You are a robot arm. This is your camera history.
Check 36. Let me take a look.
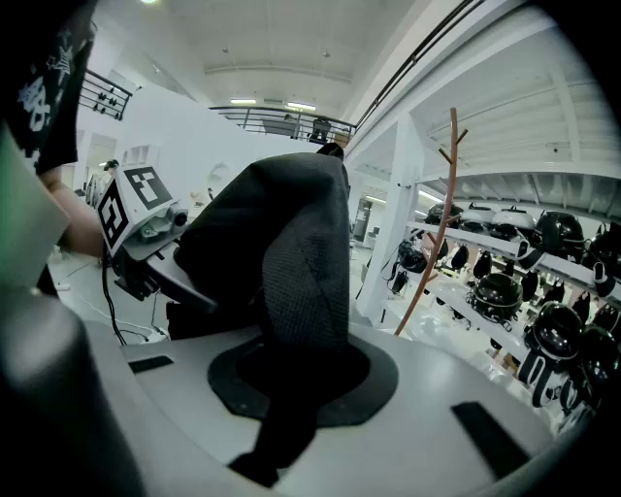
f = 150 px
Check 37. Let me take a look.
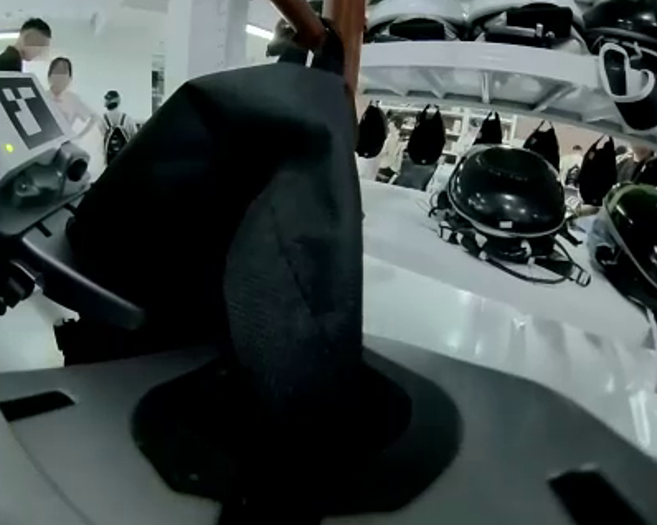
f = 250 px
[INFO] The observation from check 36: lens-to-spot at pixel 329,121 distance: 357 centimetres
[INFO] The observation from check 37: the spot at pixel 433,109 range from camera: 89 centimetres
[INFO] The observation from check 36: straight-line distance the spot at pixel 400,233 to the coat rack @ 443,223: 84 centimetres
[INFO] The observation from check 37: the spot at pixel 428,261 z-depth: 54 centimetres
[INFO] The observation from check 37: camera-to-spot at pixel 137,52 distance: 242 centimetres
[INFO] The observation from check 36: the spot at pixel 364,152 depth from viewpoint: 270 centimetres
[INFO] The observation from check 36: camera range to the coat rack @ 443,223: 55 centimetres
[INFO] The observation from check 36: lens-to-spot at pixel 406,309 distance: 129 centimetres
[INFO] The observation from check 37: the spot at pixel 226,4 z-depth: 52 centimetres
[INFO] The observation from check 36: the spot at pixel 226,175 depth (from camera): 223 centimetres
